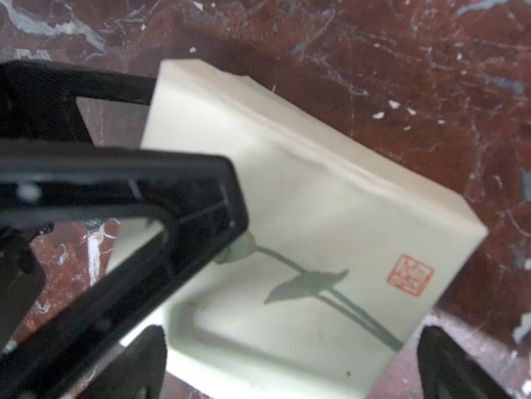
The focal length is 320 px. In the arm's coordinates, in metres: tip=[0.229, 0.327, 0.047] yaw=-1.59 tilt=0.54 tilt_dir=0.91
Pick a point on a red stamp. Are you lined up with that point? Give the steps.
Red stamp: pixel (411, 274)
Where the gripper would land: (291, 338)
Error right in the picture ≈ 0.032 m
Error up in the picture ≈ 0.027 m
Picture right, in the arm's axes = (cos(yaw), sin(yaw)) = (cos(-1.59), sin(-1.59)) = (-0.019, -1.000)
Picture up, in the arm's axes = (-sin(yaw), cos(yaw)) = (1.000, -0.019)
Move = error right * picture right + error up * picture up = 0.032 * (-0.019, -1.000) + 0.027 * (1.000, -0.019) = (0.026, -0.033) m
Goal = tip + move = (0.229, 0.327) + (0.026, -0.033) = (0.255, 0.294) m
Distance to move = sqrt(0.026^2 + (-0.033)^2) = 0.042 m
Lined up (within 0.02 m)? 0.042 >= 0.02, so no
